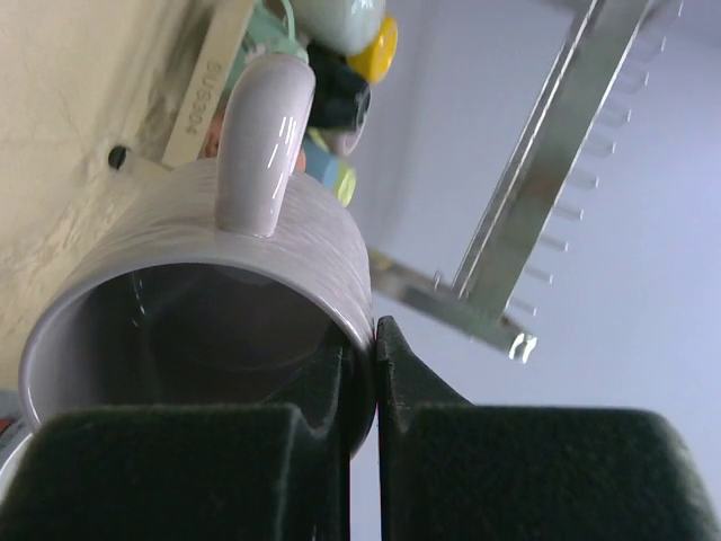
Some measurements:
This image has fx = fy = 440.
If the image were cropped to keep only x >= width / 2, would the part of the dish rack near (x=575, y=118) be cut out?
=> no
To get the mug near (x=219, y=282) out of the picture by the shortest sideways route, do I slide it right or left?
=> left
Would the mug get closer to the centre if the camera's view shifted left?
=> yes
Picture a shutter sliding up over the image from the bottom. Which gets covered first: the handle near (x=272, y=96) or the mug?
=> the mug
